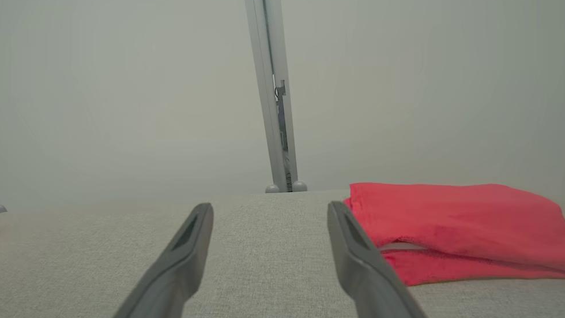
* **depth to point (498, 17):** 57.5 cm
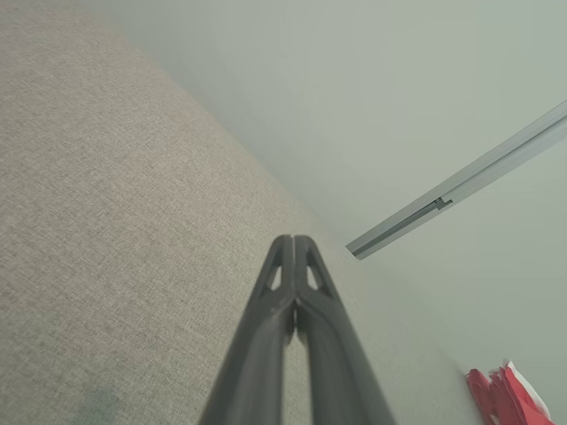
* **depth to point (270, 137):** 72.5 cm
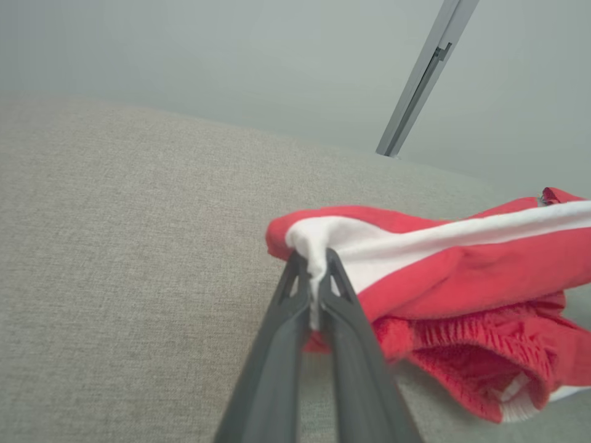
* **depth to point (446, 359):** 17.1 cm
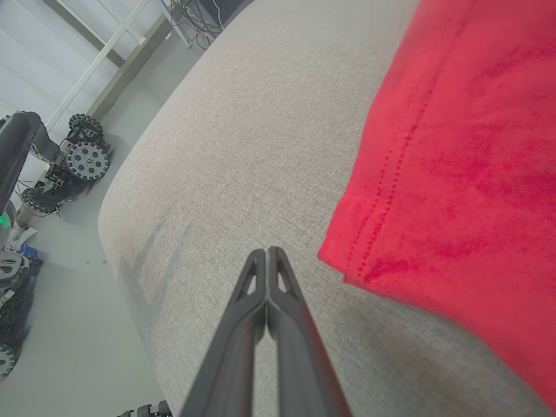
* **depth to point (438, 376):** 11.1 cm
